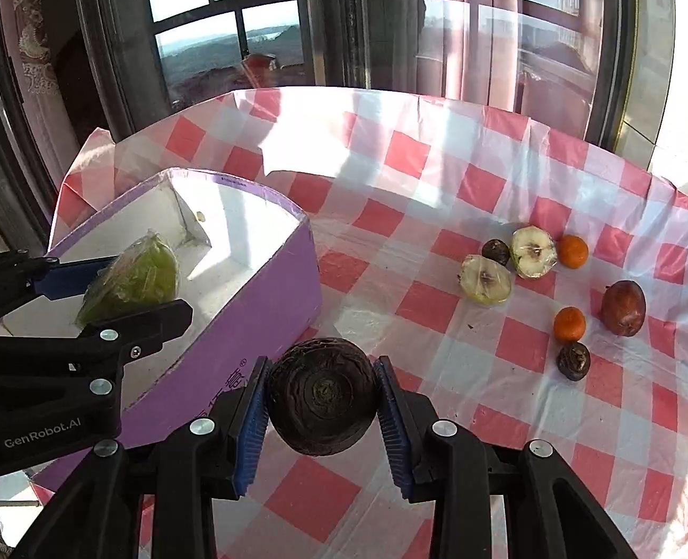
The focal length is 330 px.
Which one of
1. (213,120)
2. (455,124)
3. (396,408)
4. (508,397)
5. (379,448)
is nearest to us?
(396,408)

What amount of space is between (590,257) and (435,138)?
11.05 inches

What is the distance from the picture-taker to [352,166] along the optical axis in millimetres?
462

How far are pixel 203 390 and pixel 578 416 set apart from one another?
33.7cm

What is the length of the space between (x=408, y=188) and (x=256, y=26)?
2144 mm

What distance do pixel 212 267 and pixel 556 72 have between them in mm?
718

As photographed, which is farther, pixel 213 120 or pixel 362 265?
pixel 213 120

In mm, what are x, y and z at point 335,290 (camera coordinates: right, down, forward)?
(-10, 12, 367)

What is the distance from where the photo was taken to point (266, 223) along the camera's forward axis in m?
0.33

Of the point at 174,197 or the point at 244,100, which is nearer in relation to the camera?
the point at 174,197

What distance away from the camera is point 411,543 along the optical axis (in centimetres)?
18.4

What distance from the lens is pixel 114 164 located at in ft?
1.05

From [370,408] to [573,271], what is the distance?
419 mm

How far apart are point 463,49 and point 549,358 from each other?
23.26 inches

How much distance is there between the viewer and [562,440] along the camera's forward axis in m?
0.23

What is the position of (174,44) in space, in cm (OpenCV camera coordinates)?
(-127.3, -185.1, 180.4)

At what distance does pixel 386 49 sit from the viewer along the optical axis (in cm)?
55.7

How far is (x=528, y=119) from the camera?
0.33 meters

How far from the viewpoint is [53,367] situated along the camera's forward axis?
0.07m

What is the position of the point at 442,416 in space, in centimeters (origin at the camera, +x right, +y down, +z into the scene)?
(8.7, 11.9, 25.9)

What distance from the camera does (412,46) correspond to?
539 mm

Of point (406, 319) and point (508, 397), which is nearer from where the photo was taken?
point (508, 397)

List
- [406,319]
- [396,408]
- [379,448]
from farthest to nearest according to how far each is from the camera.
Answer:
[406,319] → [379,448] → [396,408]
